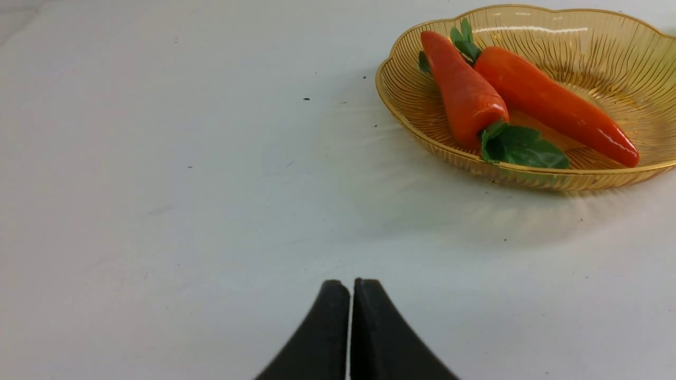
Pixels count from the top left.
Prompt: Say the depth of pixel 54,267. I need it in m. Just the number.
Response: 0.297

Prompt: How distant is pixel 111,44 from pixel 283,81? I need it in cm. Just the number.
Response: 22.1

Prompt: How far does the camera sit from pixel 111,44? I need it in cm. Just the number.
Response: 53.0

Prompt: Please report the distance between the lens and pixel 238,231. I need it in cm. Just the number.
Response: 31.4

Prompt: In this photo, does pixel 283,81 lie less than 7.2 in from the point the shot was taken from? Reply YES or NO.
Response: NO.

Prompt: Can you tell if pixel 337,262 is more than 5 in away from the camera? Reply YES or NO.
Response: YES.

